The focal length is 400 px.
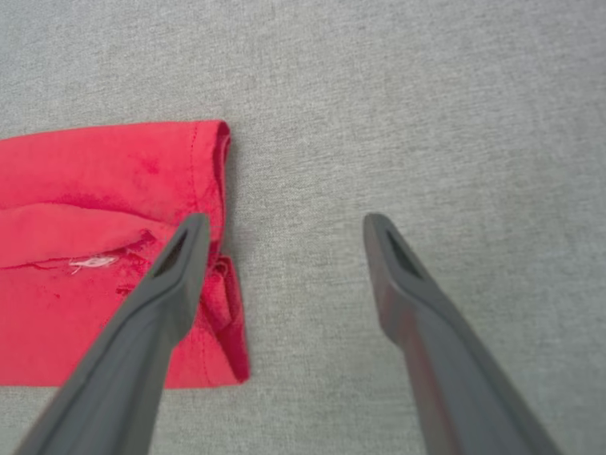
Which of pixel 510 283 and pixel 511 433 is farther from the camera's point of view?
pixel 510 283

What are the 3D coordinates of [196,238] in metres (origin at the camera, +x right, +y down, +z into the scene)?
(-0.026, 0.003, 0.095)

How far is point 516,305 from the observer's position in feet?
0.537

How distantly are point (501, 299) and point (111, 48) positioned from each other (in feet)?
0.839

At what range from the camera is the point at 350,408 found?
173 mm

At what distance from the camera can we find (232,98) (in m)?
0.203

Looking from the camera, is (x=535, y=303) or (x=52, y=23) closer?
(x=535, y=303)

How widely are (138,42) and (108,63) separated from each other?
2.3 cm

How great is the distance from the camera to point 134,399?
0.209 feet

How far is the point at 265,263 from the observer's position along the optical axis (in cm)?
18.7

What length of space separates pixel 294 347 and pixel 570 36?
0.186m

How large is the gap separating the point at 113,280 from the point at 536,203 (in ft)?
0.643

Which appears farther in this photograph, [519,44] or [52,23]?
[52,23]

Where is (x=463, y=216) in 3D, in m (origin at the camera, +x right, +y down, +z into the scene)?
(0.069, -0.005, 0.171)

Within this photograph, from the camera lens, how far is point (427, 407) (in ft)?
0.231

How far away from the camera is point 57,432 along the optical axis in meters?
0.056

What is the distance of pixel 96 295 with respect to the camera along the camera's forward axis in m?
0.194

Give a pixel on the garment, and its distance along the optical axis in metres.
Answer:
[10,255], 0.203 metres
